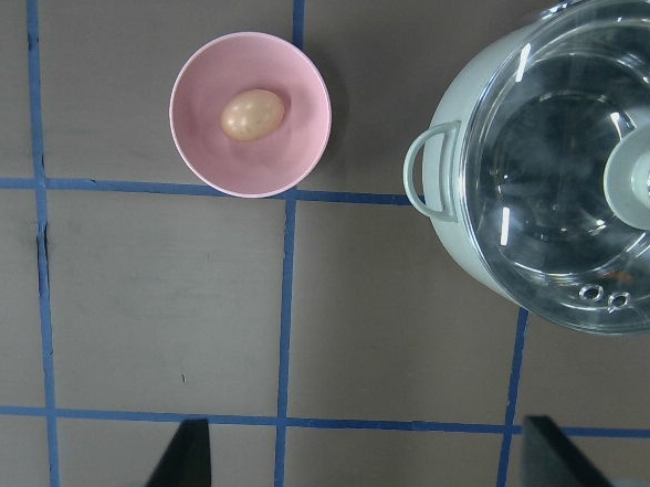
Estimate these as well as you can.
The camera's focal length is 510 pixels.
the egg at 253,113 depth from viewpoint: 44.3 cm
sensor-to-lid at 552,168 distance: 43.3 cm
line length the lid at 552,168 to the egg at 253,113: 25.9 cm
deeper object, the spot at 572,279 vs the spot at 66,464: The spot at 66,464
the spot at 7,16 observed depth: 45.9 cm
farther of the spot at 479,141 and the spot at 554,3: The spot at 554,3
